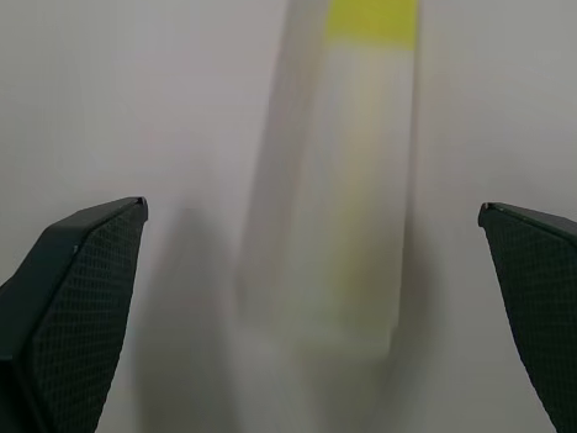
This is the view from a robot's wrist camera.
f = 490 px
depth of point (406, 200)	11.6 cm.
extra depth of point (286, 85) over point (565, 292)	5.8 cm.
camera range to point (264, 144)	12.6 cm.
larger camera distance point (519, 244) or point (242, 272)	Point (242, 272).
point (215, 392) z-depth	10.4 cm.
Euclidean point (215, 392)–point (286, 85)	8.1 cm.
